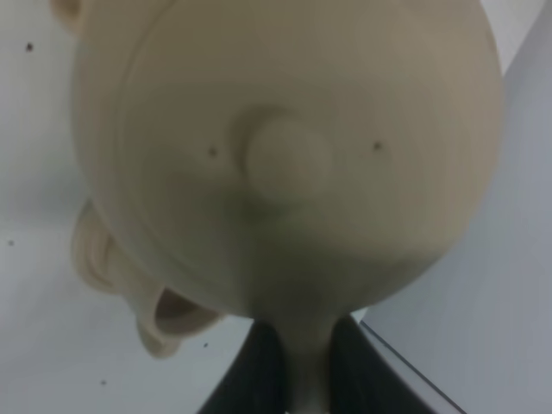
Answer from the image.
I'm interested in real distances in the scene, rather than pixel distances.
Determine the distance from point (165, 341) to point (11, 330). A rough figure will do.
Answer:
0.06 m
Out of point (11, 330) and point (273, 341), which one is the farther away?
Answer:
point (11, 330)
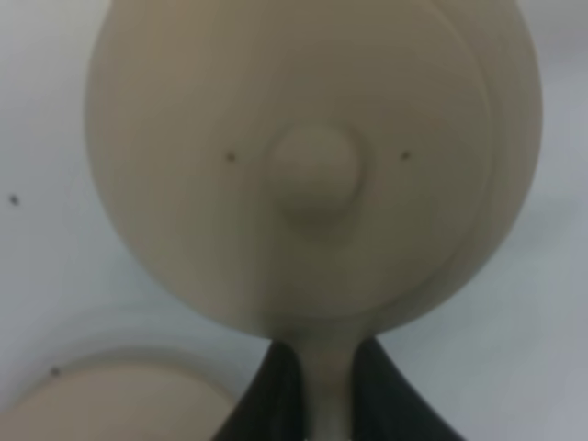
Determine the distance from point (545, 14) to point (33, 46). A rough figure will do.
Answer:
0.19 m
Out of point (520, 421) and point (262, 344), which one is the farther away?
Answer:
point (520, 421)
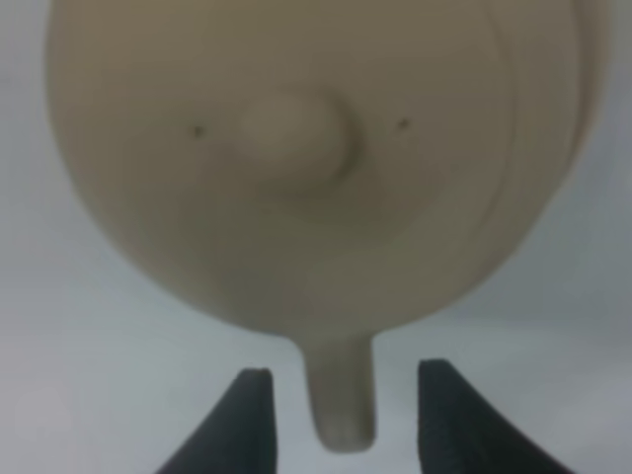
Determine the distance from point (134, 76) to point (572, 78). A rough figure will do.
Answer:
0.09 m
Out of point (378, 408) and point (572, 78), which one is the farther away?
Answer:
point (378, 408)
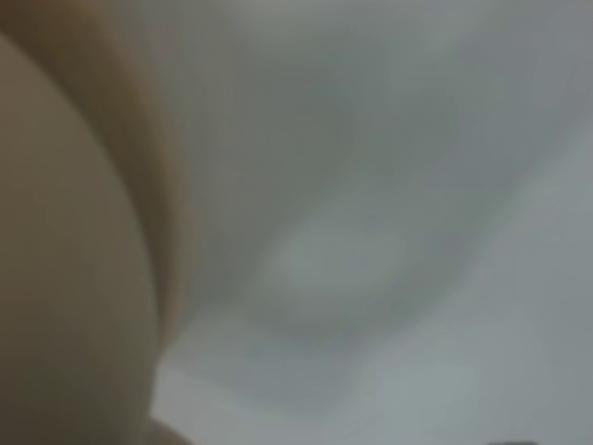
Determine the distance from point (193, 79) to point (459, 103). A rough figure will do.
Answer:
0.04 m
